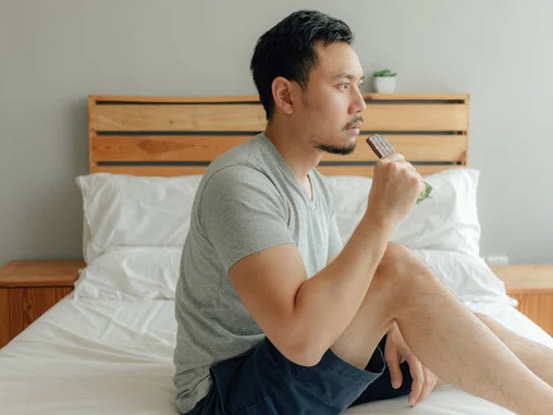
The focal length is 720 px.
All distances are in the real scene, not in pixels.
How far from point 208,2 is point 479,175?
139 cm

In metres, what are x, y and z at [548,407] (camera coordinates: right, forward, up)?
(0.47, 1.24, -0.35)

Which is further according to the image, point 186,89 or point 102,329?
point 186,89

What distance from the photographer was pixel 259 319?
1.27 meters

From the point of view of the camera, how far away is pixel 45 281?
2753 millimetres

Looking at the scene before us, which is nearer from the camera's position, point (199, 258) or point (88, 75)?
point (199, 258)

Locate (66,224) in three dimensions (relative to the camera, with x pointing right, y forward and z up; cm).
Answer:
(-93, 318, -8)

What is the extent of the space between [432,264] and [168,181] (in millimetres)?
1084

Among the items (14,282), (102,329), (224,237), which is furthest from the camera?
(14,282)

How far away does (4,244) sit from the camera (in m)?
3.19

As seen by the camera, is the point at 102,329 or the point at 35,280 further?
the point at 35,280

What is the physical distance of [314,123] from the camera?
4.96ft

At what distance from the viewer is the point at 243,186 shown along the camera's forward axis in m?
1.34

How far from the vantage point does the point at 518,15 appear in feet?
10.0

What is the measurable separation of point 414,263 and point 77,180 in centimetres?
184

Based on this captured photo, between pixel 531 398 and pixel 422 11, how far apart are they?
7.10 ft

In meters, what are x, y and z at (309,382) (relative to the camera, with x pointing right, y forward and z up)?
(0.06, 1.34, -0.33)

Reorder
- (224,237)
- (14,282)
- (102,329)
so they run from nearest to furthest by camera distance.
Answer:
(224,237)
(102,329)
(14,282)

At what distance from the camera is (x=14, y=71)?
3108mm

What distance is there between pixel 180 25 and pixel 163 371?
1.79m

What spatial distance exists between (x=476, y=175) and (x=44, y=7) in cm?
196

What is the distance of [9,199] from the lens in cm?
316

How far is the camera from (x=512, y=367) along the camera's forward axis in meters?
1.29
